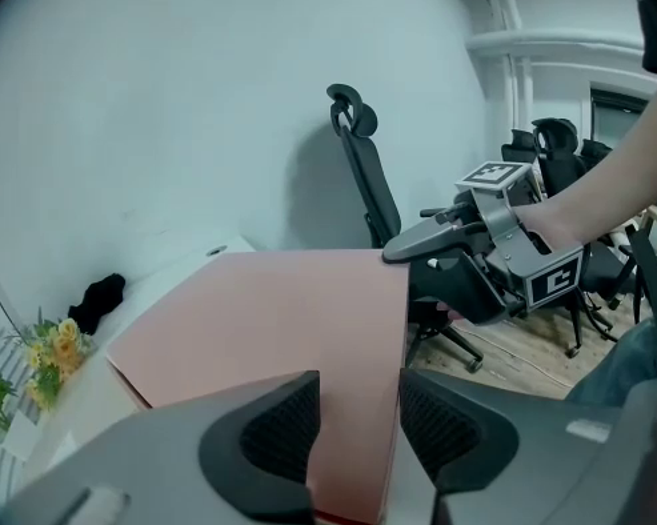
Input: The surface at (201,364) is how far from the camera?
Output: 125 mm
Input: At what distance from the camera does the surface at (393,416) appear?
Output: 88 mm
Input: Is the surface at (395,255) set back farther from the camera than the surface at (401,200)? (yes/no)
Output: No
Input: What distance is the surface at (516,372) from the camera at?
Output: 687 mm
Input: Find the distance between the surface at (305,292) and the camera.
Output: 156 mm
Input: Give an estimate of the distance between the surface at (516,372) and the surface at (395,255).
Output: 1181 mm
